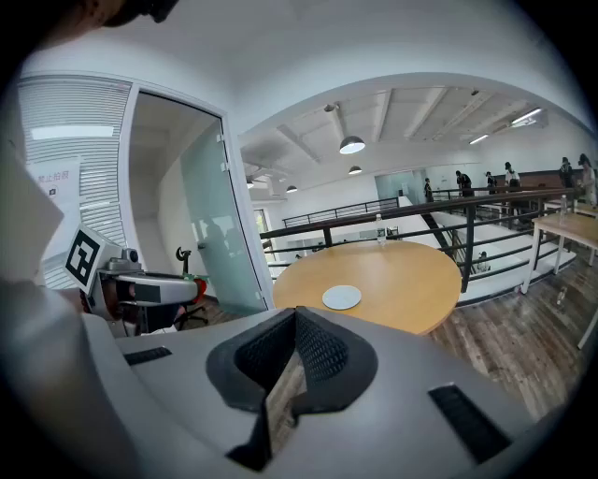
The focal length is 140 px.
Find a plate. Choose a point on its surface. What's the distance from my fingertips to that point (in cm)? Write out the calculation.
Where the fingertips would meet: at (290, 302), depth ~ 10.7 cm
Plate: at (341, 297), depth ~ 51.9 cm
Ahead = object depth - fingertip depth = 51.9 - 10.7 = 41.2 cm
Right of the fingertips ~ 17.3 cm
Down from the fingertips ~ 19.0 cm
Distance = sqrt(ahead**2 + right**2 + down**2) = sqrt(41.2**2 + 17.3**2 + 19.0**2) = 48.6 cm
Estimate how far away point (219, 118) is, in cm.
127.7
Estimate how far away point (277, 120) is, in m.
1.435
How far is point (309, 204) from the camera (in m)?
5.972
